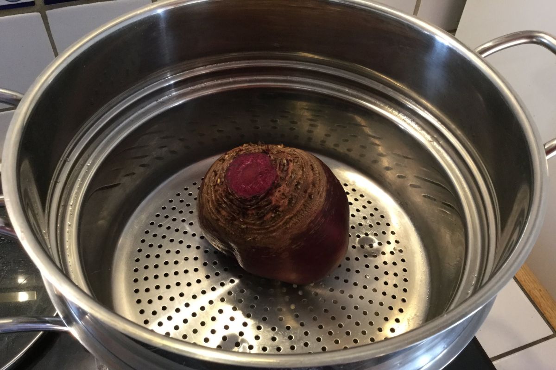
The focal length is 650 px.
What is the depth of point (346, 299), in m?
0.45
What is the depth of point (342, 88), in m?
0.48
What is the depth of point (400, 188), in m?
0.49
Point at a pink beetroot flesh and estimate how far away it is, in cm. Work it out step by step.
Position in the image: (250, 175)
Opposite edges: (227, 185), (273, 165)
Span in the image = sqrt((273 - 227)**2 + (185 - 165)**2) = 50 px
Physical span ~ 3.1 cm
Depth = focal length * physical span / span in the image = 650 * 3.1 / 50 = 40.3 cm
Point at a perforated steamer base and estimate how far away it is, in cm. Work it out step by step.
Position in the image: (259, 305)
Opposite edges: (112, 269), (428, 283)
Span in the image = sqrt((428 - 112)**2 + (283 - 269)**2) = 316 px
Physical span ~ 21.8 cm
Depth = focal length * physical span / span in the image = 650 * 21.8 / 316 = 44.8 cm
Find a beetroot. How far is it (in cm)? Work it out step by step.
Position in the image: (275, 212)
Opposite edges: (207, 172), (344, 253)
Span in the image = sqrt((344 - 207)**2 + (253 - 172)**2) = 159 px
Physical span ~ 9.9 cm
Depth = focal length * physical span / span in the image = 650 * 9.9 / 159 = 40.5 cm
